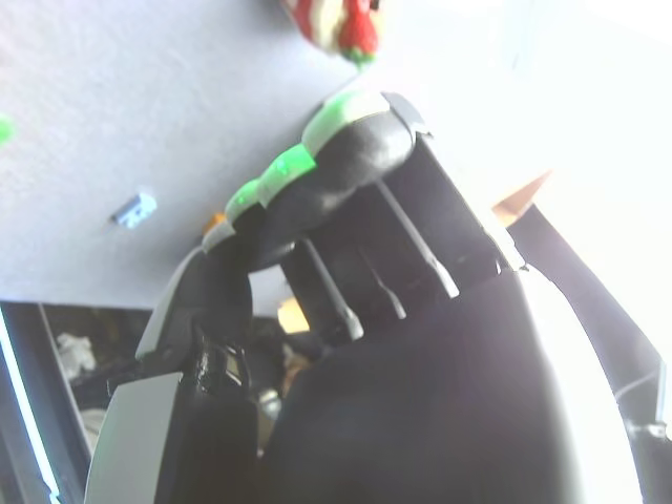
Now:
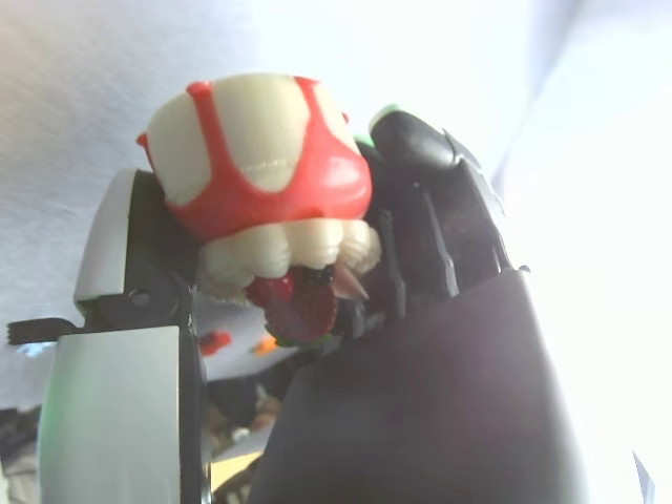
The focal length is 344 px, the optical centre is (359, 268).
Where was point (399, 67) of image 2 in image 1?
out of view
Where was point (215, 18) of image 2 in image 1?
out of view
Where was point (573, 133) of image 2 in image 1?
[575, 18]
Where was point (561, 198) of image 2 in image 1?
[568, 90]
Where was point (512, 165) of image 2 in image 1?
[522, 68]
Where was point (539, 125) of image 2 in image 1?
[544, 18]
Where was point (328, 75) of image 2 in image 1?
out of view
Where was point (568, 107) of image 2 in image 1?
out of view
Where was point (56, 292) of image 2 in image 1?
[155, 158]
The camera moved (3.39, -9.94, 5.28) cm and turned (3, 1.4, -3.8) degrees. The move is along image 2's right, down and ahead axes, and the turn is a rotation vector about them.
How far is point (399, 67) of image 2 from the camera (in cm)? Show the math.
Match in image 1: out of view, so can't triangulate
Depth ≈ 19.9 cm
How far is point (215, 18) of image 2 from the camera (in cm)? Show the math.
Match in image 1: out of view, so can't triangulate
Depth ≈ 12.9 cm
